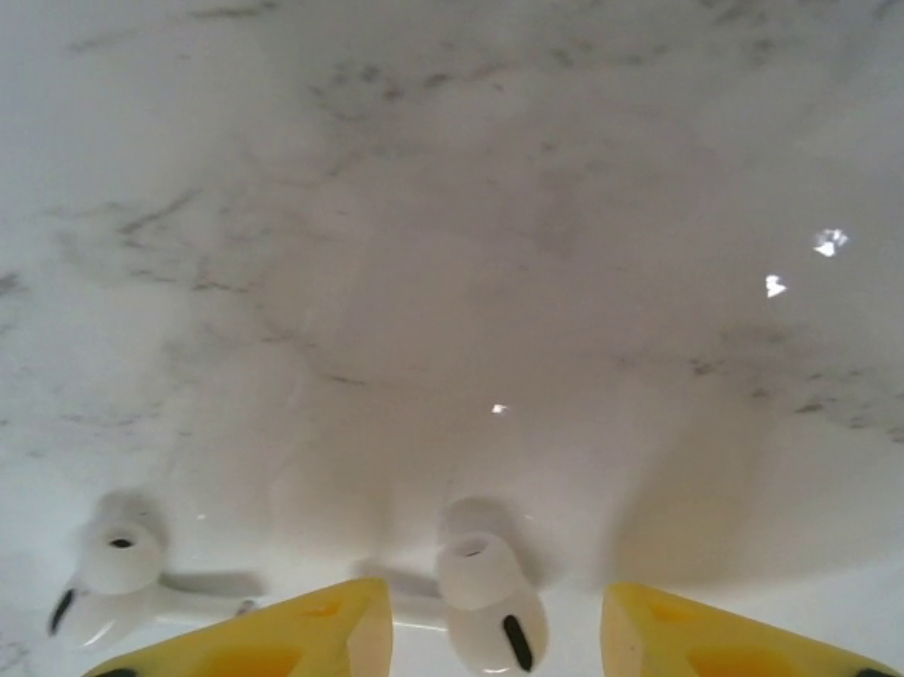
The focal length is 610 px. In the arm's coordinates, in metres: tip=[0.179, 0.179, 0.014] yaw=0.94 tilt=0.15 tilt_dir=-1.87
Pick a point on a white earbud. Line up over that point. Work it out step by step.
White earbud: pixel (115, 594)
Where the gripper would land: (497, 607)
Error right in the picture ~ -0.063 m
Error up in the picture ~ -0.002 m
Picture right, in the arm's axes = (cos(yaw), sin(yaw)) = (cos(0.94), sin(0.94)) = (0.590, 0.808)
Picture up, in the arm's axes = (-sin(yaw), cos(yaw)) = (-0.808, 0.590)
Move = error right * picture right + error up * picture up = -0.063 * (0.590, 0.808) + (-0.002) * (-0.808, 0.590) = (-0.036, -0.052) m
New position = tip + move = (0.179, 0.179) + (-0.036, -0.052) = (0.143, 0.127) m
Distance to move = sqrt((-0.036)**2 + (-0.052)**2) = 0.063 m
Lined up before moving (within 0.02 m)? 0.063 >= 0.02, so no
